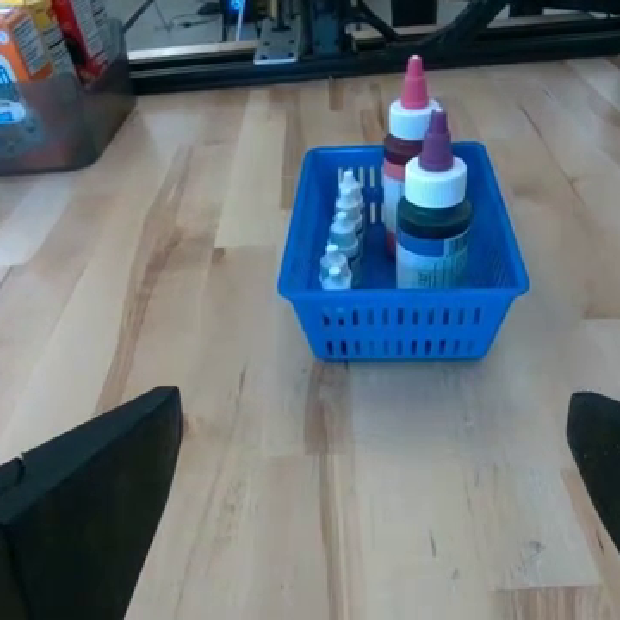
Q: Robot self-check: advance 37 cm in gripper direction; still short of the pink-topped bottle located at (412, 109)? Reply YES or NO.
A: NO.
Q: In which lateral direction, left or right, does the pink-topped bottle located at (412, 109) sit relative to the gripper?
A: Right.
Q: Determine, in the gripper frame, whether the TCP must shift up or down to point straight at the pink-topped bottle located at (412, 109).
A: Up.
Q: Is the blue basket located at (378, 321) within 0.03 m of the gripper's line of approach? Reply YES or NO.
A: NO.
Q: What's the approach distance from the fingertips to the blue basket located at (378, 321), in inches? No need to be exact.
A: 6 in.
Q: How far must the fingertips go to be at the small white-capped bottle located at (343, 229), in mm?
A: 217 mm.
